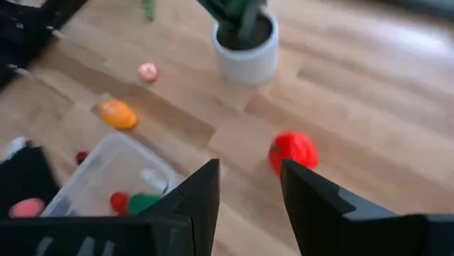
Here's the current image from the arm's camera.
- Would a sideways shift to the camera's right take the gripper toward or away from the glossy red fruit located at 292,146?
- Toward
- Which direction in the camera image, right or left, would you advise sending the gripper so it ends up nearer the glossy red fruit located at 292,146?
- Right
